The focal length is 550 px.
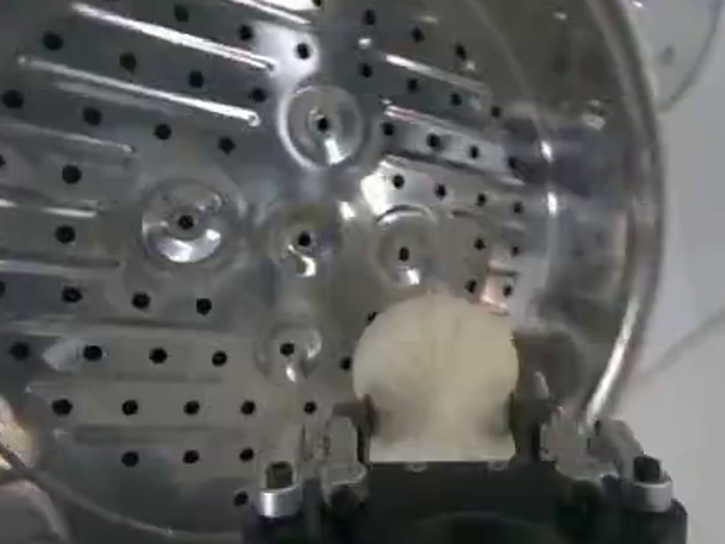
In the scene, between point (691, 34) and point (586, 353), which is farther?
point (691, 34)

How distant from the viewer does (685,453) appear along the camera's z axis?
45.9cm

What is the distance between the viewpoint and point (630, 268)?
246 millimetres

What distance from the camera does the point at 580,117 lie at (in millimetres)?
255

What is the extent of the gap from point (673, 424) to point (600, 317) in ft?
1.050

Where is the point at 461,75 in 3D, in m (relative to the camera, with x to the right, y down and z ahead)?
(0.049, -0.097, 0.270)

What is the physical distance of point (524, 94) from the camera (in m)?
0.268

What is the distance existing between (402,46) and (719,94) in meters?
0.475

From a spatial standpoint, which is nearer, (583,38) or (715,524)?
(583,38)

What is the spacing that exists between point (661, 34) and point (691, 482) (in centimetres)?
41.7

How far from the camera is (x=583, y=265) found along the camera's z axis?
0.883ft

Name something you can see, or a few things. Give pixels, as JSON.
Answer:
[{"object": "perforated tray", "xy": [212, 214]}]

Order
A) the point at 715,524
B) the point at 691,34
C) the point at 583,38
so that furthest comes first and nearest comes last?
the point at 691,34, the point at 715,524, the point at 583,38

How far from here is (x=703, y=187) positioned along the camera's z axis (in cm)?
56.3

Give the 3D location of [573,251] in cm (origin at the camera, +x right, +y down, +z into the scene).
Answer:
(10.8, -1.0, 27.4)

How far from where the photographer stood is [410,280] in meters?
0.275

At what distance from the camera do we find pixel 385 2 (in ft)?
0.832

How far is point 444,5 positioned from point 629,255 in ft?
0.474
